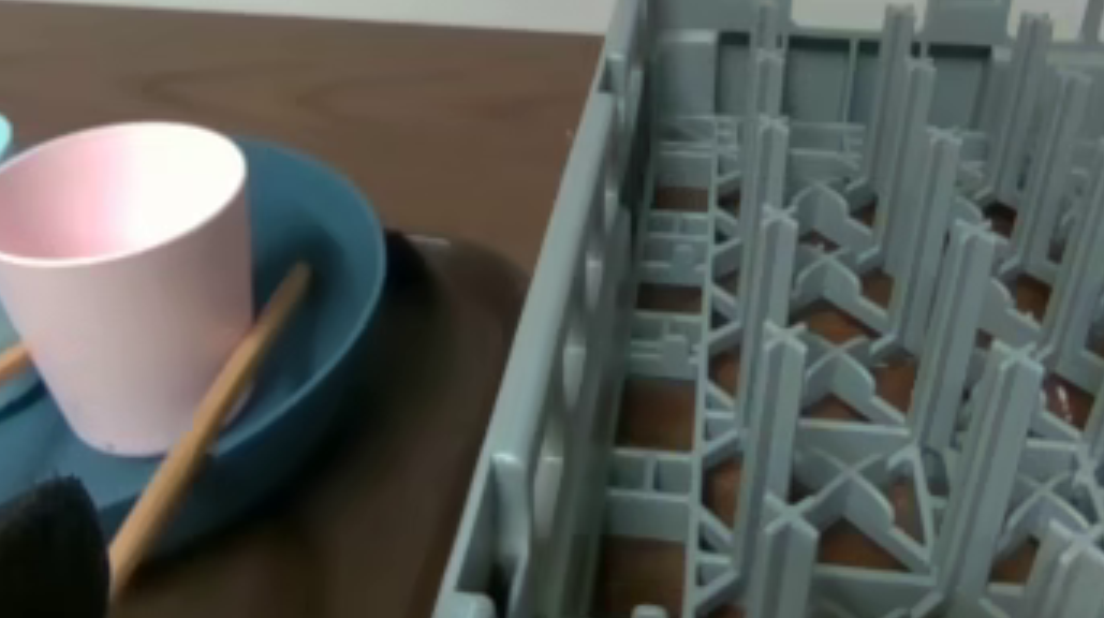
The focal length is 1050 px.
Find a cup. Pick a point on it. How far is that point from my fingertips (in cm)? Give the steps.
Where the fingertips would meet: pixel (593, 566), depth ~ 9.5 cm
Cup: pixel (107, 217), depth ~ 32.3 cm
Forward = object depth - fingertip depth = 32.3 - 9.5 = 22.8 cm
Right of the fingertips ~ -15.1 cm
Down from the fingertips ~ -2.4 cm
Total distance = sqrt(forward**2 + right**2 + down**2) = sqrt(22.8**2 + (-15.1)**2 + (-2.4)**2) = 27.5 cm
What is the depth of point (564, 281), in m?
0.244
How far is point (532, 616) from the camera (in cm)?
21.0
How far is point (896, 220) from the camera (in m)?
0.408
